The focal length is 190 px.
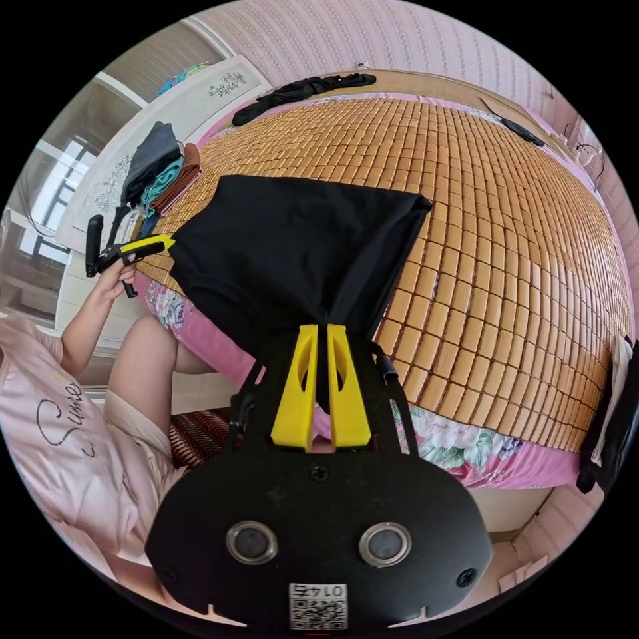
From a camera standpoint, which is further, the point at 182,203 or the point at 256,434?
the point at 182,203

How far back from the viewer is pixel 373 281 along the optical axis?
0.208 m

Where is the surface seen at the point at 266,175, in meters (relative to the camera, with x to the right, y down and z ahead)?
(-0.128, -0.357, 0.348)

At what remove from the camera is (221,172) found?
0.432 m

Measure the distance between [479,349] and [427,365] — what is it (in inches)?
2.80

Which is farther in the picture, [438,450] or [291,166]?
[291,166]

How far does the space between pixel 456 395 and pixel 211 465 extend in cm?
23.6

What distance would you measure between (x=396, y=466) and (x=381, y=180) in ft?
1.208

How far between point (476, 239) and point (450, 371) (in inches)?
7.42

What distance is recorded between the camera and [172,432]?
0.351 m

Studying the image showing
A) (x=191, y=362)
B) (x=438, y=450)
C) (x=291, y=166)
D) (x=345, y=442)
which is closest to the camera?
(x=345, y=442)

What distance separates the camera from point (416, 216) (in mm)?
207

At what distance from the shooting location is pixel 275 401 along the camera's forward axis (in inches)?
2.76

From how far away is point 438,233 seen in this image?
207 millimetres

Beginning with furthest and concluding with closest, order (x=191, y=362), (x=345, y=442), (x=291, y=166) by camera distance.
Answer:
(x=191, y=362) > (x=291, y=166) > (x=345, y=442)

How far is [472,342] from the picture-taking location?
0.579ft

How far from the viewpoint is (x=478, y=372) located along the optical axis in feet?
0.553

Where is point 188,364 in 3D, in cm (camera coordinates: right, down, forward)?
(-40.0, 11.8, 47.3)

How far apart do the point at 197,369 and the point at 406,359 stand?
583mm

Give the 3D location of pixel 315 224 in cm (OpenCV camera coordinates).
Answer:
(-0.6, -14.1, 23.9)

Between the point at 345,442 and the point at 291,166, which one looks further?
the point at 291,166

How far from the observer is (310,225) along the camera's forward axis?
0.790 ft

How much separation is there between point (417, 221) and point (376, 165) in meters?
0.173
